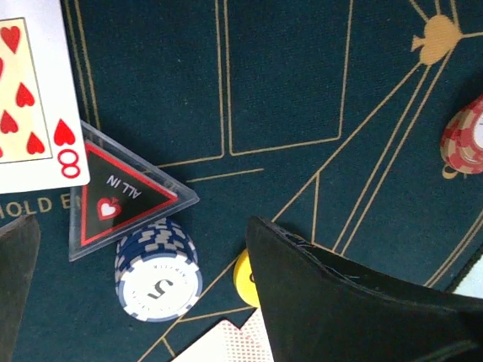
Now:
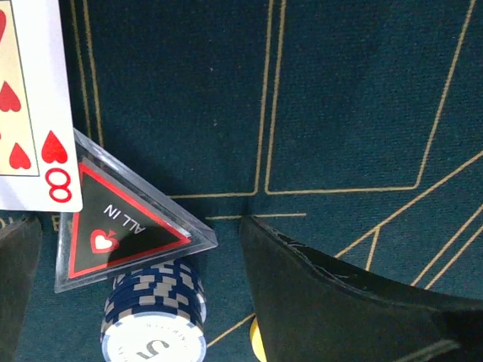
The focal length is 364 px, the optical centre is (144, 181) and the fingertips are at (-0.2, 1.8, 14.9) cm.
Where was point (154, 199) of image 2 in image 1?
[145, 169]
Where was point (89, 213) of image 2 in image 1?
[95, 185]
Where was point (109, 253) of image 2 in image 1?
[113, 219]
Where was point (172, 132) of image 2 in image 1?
[154, 112]
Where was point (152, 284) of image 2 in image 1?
[153, 236]
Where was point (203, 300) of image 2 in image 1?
[194, 248]
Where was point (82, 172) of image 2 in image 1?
[87, 150]
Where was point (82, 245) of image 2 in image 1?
[90, 214]
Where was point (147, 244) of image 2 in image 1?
[144, 206]
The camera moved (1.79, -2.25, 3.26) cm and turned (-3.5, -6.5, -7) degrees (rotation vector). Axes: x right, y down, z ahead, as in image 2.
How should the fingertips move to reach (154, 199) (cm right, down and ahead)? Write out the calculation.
In image 1: (145, 169)
Lens distortion: small
With the camera's turn undone = (145, 169) rotated by (3.5, 6.5, 7) degrees = (189, 149)
Parallax in y = 149 - 199 = -50 px
Pixels from centre = 149 - 181 = -32 px
Depth = (focal length · move down - pixels from centre · move ahead) / parallax = (364 · (-2.25) - (-32) · 3.26) / (-50) = (-819 - (-104.32)) / (-50) = -714.68 / (-50) = 14.3 cm
Right of the camera = (x - centre x) · depth / focal length = (154 - 144) · 14.3 / 364 = 0.4 cm
Down from the camera = (y - centre y) · depth / focal length = (199 - 181) · 14.3 / 364 = 0.7 cm
From the fingertips = (right, down, depth) - fingertips = (0.4, 0.7, 14.3) - (-0.2, 1.8, 14.9) = (0.6, -1.1, -0.6) cm
If I closed now, would that point be between the fingertips? maybe
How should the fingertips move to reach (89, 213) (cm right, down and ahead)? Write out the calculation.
In image 1: (95, 185)
Lens distortion: small
With the camera's turn undone = (95, 185) rotated by (3.5, 6.5, 7) degrees = (138, 159)
Parallax in y = 159 - 213 = -54 px
Pixels from centre = 159 - 181 = -22 px
Depth = (focal length · move down - pixels from centre · move ahead) / parallax = (364 · (-2.25) - (-22) · 3.26) / (-54) = (-819 - (-71.72)) / (-54) = -747.28 / (-54) = 13.8 cm
Right of the camera = (x - centre x) · depth / focal length = (89 - 144) · 13.8 / 364 = -2.1 cm
Down from the camera = (y - centre y) · depth / focal length = (213 - 181) · 13.8 / 364 = 1.2 cm
From the fingertips = (right, down, depth) - fingertips = (-2.1, 1.2, 13.8) - (-0.2, 1.8, 14.9) = (-1.9, -0.6, -1.1) cm
If I closed now, would that point be between the fingertips? maybe
